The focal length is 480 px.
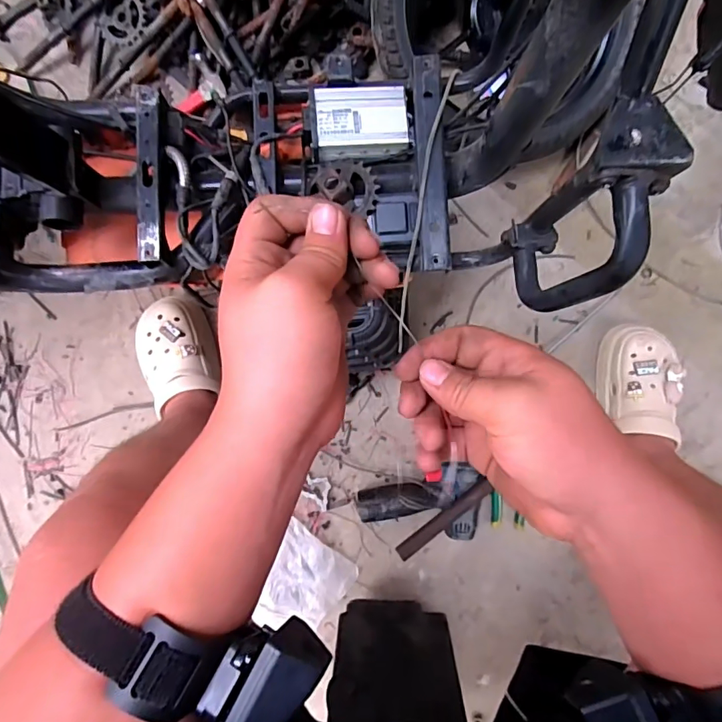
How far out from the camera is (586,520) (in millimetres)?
225

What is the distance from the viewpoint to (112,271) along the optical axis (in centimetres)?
53.7

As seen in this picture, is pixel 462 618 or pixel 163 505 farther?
pixel 462 618

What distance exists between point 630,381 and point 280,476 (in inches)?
25.75

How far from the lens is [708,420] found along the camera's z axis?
78.1cm

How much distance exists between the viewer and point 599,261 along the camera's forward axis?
79.0 cm

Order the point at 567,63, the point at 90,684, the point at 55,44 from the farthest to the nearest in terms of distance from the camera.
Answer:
the point at 55,44
the point at 567,63
the point at 90,684

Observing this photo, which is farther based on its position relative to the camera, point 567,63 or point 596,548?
point 567,63

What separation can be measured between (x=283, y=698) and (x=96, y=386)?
763 millimetres

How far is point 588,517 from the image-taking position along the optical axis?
224mm

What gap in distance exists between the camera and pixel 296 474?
0.765ft

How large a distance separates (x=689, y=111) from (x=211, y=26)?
776mm

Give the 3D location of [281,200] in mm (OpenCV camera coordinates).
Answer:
(-41, -82, 245)

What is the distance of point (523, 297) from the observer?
0.396 meters

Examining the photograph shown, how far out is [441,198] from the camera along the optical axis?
49.6 cm

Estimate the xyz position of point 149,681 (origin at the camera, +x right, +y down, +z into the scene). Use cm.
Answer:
(-8.8, 13.3, 19.9)

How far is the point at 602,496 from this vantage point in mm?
217

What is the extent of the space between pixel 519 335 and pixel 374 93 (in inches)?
17.41

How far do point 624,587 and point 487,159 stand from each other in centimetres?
39.6

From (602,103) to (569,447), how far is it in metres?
0.716

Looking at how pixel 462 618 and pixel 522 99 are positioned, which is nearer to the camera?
pixel 522 99

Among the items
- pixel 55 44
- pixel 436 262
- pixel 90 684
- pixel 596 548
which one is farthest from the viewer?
pixel 55 44

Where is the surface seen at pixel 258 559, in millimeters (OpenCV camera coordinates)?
(-49, 95, 229)
